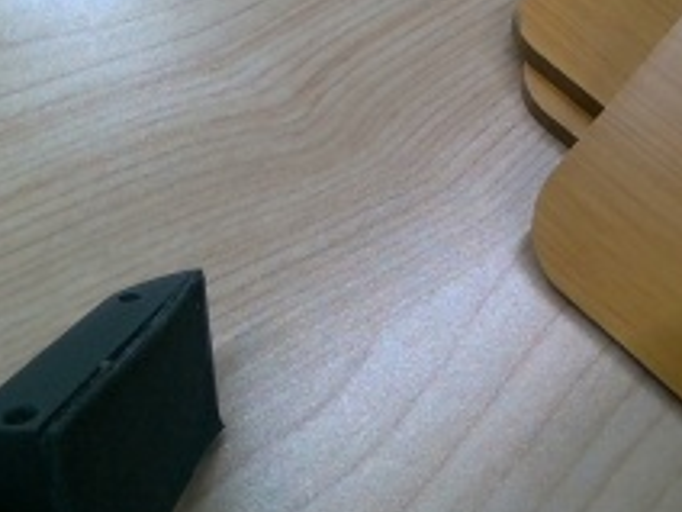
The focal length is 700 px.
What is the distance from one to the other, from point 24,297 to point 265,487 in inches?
1.89

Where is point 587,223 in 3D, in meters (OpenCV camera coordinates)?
(0.036, -0.005, 0.097)

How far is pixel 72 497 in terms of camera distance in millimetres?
64

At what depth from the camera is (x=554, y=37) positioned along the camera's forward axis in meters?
0.13

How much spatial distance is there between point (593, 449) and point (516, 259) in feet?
0.11

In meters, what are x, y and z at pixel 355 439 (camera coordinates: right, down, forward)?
(0.002, 0.027, 0.101)

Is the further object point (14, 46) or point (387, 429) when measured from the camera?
point (14, 46)

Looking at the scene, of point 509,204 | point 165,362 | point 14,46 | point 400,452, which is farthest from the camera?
point 14,46

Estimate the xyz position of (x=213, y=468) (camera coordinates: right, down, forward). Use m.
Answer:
(-0.017, 0.030, 0.100)

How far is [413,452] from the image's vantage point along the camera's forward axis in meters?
0.10

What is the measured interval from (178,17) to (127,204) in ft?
0.14

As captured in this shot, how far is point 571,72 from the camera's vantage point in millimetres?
124

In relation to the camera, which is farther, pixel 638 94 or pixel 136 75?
pixel 136 75

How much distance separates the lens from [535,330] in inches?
4.26

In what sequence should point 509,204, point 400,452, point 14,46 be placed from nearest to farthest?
point 400,452, point 509,204, point 14,46

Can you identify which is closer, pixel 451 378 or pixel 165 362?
pixel 165 362

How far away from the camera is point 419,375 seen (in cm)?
10.5

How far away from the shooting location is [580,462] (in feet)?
0.32

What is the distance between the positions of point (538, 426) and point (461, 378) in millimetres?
14

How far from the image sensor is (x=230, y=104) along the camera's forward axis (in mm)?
132

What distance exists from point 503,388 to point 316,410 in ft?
0.09

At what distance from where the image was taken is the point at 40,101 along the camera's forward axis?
13.3 cm
